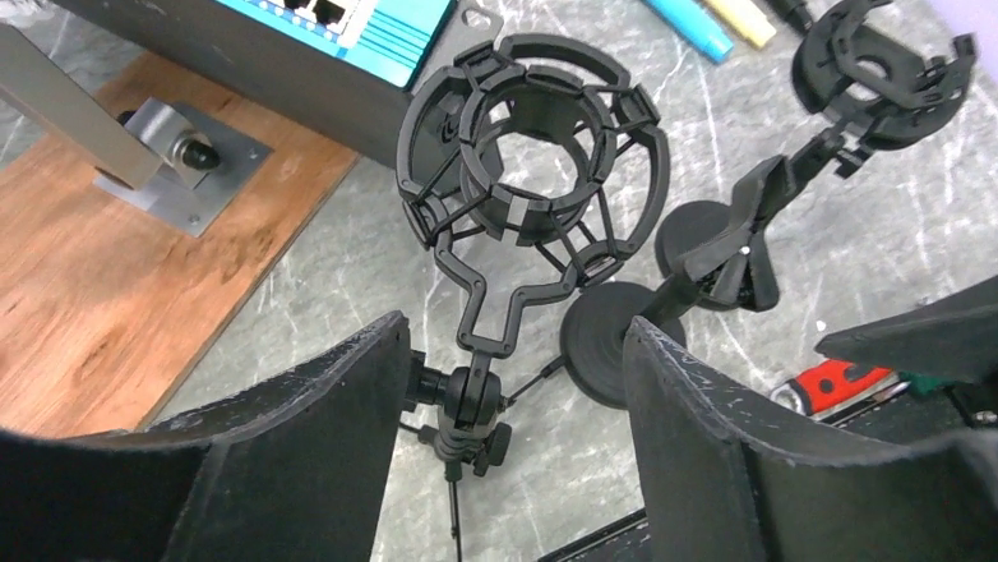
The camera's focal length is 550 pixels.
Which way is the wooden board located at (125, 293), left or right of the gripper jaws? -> left
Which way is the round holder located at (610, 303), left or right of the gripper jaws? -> right
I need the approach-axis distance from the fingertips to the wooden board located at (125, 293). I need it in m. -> around 0.159 metres
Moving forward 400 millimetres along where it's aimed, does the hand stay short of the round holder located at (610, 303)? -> nope
